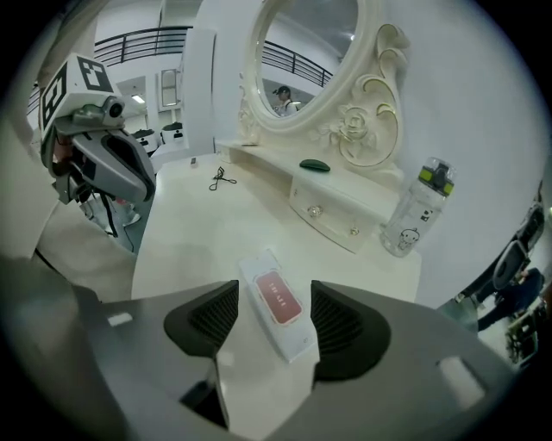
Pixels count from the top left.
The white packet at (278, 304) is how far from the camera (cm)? 12.6 centimeters
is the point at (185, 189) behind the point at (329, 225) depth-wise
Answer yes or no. yes
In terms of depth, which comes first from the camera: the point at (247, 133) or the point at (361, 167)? the point at (361, 167)
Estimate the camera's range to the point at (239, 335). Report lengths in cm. 9.9 centimeters
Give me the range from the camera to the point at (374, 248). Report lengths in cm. 19.8 centimeters
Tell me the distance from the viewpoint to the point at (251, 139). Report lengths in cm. 42.0 centimeters
